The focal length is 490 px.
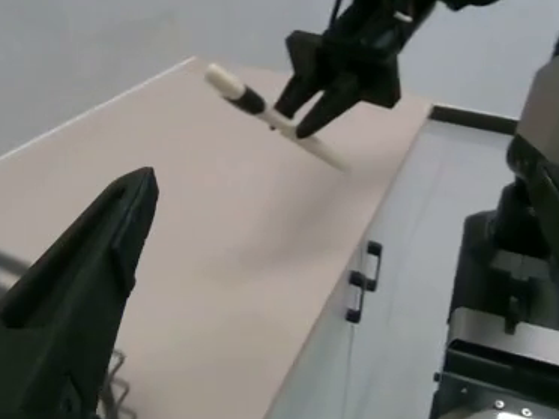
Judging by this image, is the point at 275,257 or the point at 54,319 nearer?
the point at 54,319

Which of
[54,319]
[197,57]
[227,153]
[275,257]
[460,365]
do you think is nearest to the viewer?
[54,319]

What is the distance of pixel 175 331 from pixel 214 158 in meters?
0.404

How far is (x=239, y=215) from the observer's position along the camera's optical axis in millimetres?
765

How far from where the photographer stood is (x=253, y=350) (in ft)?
1.798

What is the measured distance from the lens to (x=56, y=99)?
91.1 cm

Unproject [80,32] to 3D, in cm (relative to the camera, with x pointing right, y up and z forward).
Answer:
(-36.6, 33.0, 93.0)

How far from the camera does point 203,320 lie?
0.582 m

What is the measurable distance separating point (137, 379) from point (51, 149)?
52.1 cm

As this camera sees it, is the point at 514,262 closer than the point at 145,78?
Yes

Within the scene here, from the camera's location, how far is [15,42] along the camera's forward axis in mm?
812

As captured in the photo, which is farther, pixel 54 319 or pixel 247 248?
pixel 247 248

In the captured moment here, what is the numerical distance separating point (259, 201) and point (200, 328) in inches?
10.90

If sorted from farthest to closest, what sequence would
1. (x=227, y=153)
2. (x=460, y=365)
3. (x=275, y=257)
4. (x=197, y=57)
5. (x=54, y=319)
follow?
(x=197, y=57) > (x=227, y=153) > (x=275, y=257) > (x=460, y=365) > (x=54, y=319)

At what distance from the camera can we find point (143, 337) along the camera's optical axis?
0.558 metres

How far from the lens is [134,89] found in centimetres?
109.6

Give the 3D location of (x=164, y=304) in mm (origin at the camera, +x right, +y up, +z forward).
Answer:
(-137, -113, 604)

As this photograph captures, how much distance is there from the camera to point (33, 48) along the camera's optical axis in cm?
84.3

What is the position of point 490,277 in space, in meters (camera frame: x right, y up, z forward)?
(0.255, -0.080, 0.571)

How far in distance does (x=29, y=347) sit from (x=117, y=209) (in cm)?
4.0

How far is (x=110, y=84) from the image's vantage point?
1.034m

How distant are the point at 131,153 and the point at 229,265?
354 millimetres

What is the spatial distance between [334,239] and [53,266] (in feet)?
2.100
